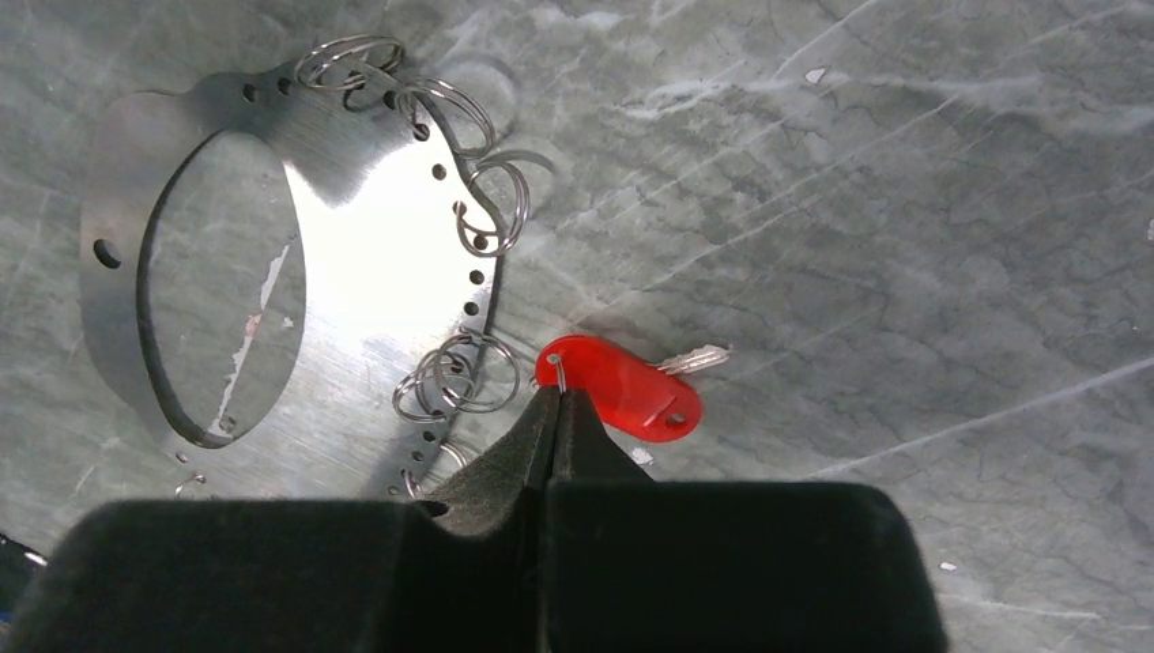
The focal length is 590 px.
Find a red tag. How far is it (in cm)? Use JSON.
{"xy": [647, 402], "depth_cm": 15.3}
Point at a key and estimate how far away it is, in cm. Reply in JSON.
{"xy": [711, 354], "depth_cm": 15.4}
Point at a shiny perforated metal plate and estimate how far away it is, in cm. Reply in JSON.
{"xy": [330, 445], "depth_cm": 19.5}
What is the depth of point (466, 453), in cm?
18.7
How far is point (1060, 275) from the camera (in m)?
0.131
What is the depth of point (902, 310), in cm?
14.1
